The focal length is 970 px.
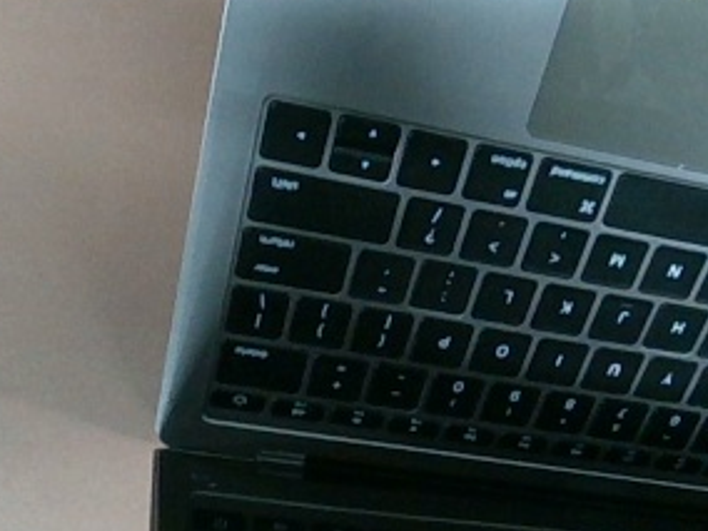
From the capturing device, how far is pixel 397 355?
295mm

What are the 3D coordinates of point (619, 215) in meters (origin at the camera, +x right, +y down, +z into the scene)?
(0.076, -0.014, 0.281)

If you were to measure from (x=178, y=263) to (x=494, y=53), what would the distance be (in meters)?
0.106

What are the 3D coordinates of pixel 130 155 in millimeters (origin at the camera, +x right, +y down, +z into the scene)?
(-61, -30, 264)

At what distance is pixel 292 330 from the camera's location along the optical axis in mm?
288

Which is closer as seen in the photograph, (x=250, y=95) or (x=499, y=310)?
(x=250, y=95)

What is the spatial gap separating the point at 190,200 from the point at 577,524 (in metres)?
0.168

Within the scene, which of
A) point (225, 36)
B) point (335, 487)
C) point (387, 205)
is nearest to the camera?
point (225, 36)

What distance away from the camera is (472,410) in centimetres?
30.8

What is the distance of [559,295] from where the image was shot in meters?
0.292

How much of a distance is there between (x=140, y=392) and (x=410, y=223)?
100 mm

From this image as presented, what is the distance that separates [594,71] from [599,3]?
17 mm

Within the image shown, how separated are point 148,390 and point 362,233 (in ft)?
0.279

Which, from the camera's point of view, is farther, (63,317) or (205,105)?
(63,317)

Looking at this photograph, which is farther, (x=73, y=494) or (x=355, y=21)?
(x=73, y=494)

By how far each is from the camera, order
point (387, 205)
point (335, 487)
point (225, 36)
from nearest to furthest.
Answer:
point (225, 36), point (387, 205), point (335, 487)

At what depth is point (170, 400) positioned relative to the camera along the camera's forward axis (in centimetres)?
29.6

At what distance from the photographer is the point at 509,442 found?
31.6cm

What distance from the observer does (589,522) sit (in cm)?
32.5

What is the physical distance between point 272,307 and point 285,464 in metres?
0.059

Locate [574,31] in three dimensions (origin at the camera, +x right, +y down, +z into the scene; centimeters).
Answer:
(5.7, -6.0, 25.6)

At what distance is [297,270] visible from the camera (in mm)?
279

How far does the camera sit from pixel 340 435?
1.010ft
